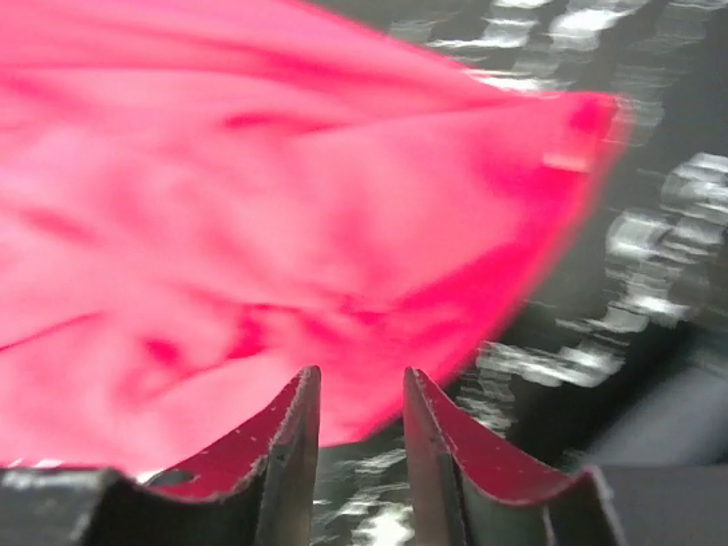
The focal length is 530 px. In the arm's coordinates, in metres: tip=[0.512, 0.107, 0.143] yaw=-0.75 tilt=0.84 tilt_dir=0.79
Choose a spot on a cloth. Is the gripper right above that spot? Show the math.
Cloth: pixel (208, 190)
Where the gripper would land: (357, 341)
Gap right in the image ≈ -0.067 m
Gap up in the image ≈ 0.072 m
Image right, in the arm's axes = (cos(yaw), sin(yaw)) = (cos(-0.75), sin(-0.75)) = (0.732, -0.682)
Image up, in the arm's axes = (-sin(yaw), cos(yaw)) = (0.682, 0.732)
Move = gap right * image right + gap up * image up = -0.067 * (0.732, -0.682) + 0.072 * (0.682, 0.732) = (0.000, 0.098) m
Goal = tip + move = (0.512, 0.107) + (0.000, 0.098) = (0.512, 0.205) m
Length of the move = sqrt(0.000^2 + 0.098^2) = 0.098 m
Lined up (within 0.02 m)? 0.098 >= 0.02, so no
